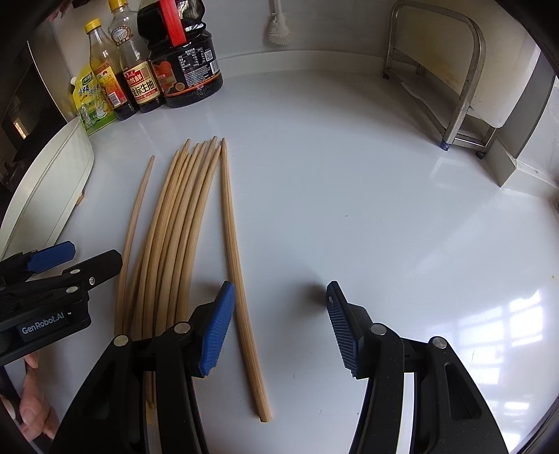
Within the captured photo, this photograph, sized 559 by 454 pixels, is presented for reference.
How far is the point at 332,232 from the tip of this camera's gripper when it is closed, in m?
0.054

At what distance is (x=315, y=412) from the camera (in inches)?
3.59

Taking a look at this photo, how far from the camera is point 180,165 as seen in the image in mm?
179

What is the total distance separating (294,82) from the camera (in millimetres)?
262

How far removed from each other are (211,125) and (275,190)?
0.137m

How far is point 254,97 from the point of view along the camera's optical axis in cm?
24.5

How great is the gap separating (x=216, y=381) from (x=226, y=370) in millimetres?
11

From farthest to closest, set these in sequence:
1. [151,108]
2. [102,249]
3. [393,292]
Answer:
[151,108] > [102,249] > [393,292]

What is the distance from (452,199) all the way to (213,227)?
208 mm

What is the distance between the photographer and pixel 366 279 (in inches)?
4.96

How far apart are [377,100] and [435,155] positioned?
0.117 m

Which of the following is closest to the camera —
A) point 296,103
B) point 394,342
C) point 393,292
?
point 394,342

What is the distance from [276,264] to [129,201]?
0.167m

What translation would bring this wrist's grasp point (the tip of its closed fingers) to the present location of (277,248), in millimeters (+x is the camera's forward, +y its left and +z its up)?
(12, 3, 30)

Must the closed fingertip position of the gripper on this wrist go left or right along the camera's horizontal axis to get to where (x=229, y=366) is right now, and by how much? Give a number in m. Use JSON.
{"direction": "left", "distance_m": 0.032}

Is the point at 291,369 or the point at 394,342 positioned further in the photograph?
the point at 291,369

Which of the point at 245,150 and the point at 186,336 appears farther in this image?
the point at 245,150

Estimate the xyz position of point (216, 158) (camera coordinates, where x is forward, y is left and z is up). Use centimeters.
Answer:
(18.3, 6.0, 7.4)

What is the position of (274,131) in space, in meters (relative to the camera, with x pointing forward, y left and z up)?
(0.201, 0.007, 0.110)

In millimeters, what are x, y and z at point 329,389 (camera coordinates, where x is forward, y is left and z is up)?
(98, -28, -86)

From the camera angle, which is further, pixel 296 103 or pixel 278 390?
pixel 296 103

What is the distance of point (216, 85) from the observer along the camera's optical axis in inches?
10.27

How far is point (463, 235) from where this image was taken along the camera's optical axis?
5.17 inches

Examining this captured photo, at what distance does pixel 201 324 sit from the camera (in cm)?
8.2

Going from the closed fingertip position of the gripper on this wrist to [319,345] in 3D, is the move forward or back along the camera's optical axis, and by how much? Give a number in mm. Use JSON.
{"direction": "back", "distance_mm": 18}

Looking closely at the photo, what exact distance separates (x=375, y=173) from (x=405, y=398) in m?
0.172

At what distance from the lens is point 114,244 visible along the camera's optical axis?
0.509 feet
